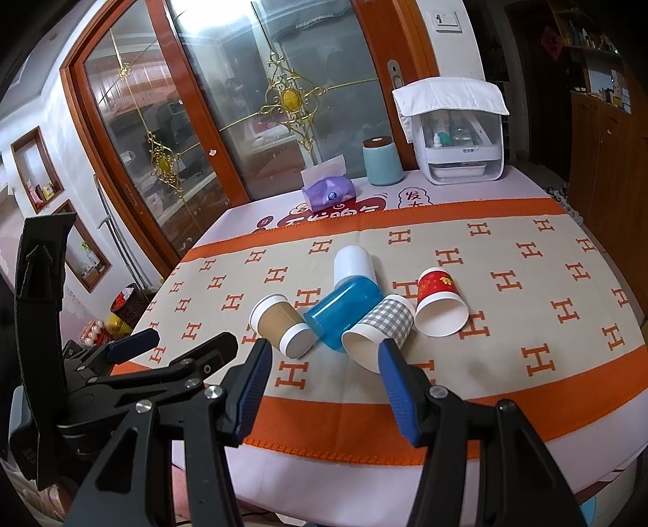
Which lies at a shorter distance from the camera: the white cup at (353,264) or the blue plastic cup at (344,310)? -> the blue plastic cup
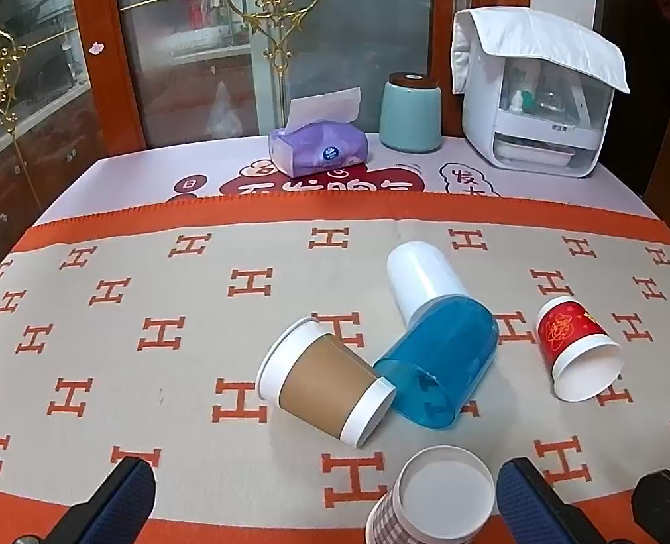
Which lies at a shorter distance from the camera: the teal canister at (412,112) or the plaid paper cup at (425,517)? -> the plaid paper cup
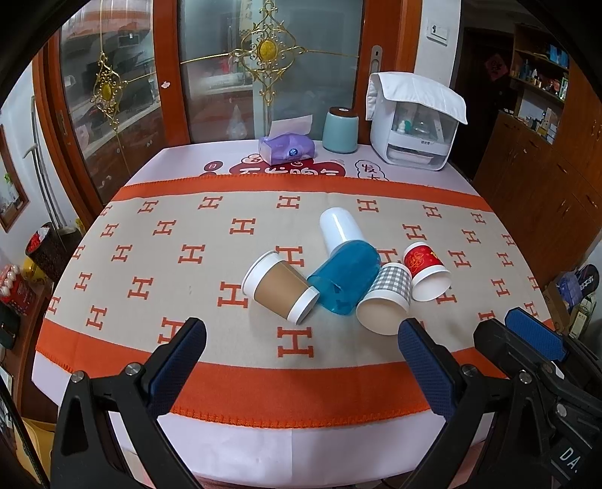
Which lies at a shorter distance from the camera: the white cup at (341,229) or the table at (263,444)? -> the table
